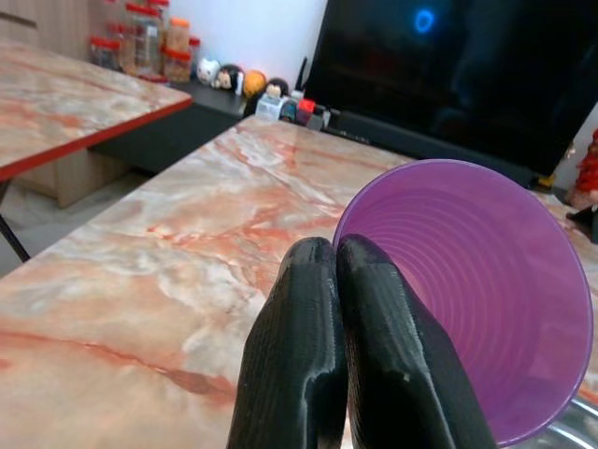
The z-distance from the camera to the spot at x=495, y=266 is 0.130 metres.
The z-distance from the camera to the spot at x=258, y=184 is 0.579 metres.
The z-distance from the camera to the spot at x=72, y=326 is 0.288 metres.
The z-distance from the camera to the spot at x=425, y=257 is 0.152 metres.
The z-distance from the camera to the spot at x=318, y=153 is 0.766 metres.
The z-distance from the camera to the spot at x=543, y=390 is 0.104 metres.
